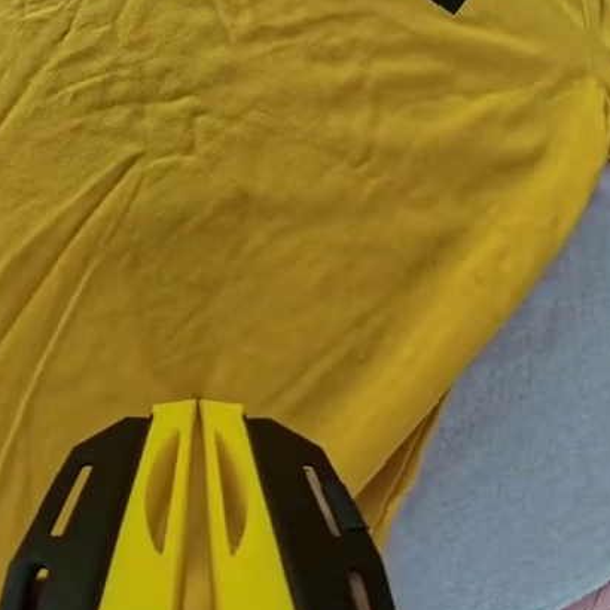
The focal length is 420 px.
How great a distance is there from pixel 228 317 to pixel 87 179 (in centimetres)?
9.3

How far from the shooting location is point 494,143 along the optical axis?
22.7 cm

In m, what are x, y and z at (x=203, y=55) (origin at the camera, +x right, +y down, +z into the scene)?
(-0.043, -0.127, 0.193)

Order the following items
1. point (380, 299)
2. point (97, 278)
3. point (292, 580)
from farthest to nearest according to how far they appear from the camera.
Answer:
point (380, 299) → point (97, 278) → point (292, 580)

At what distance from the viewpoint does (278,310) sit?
193 millimetres

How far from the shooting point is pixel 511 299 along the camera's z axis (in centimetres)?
22.4

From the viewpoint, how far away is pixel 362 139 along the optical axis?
20.8cm

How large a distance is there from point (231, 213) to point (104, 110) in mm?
80

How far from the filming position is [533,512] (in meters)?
0.233

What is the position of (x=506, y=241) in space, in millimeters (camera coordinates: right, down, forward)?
(111, -39, 225)

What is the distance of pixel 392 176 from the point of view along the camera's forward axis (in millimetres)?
210

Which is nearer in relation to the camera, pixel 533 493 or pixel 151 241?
pixel 151 241

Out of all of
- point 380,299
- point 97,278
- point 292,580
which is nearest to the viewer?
point 292,580

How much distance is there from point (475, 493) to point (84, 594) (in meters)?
0.227

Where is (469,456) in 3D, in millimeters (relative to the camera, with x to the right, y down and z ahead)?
(96, 78, 219)

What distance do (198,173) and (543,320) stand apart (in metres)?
0.204

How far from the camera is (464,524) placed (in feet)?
0.716

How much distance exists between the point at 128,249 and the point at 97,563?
14.8 cm

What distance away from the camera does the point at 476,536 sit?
22.1 centimetres

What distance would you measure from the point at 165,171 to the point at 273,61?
0.264 feet

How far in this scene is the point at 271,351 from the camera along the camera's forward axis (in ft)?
0.628

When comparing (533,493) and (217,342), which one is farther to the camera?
(533,493)

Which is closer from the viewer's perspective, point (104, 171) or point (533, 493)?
point (104, 171)
